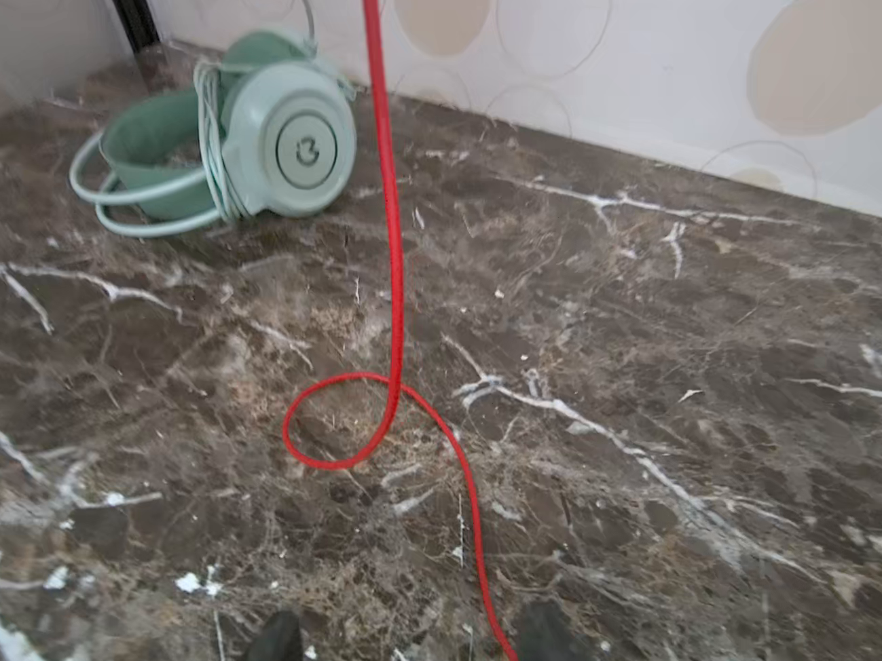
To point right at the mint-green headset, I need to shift 9.6 cm to the left and 9.4 cm up.
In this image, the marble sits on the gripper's right.
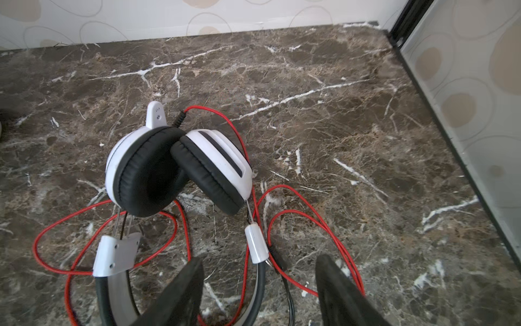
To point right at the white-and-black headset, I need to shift 10.0 cm to the left and 0.7 cm up.
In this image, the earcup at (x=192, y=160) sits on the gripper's left.
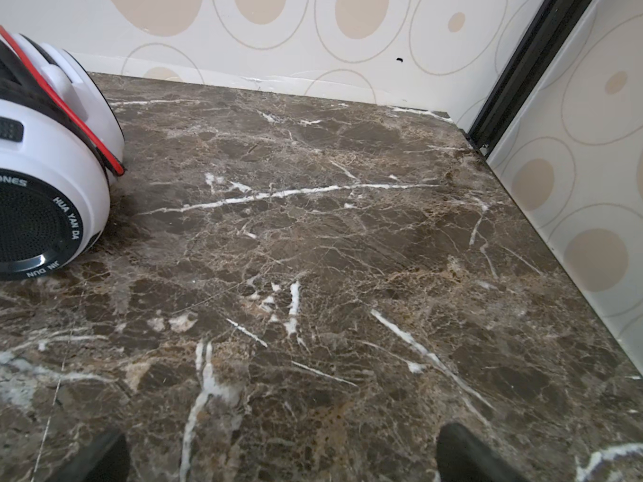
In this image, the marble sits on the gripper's right.
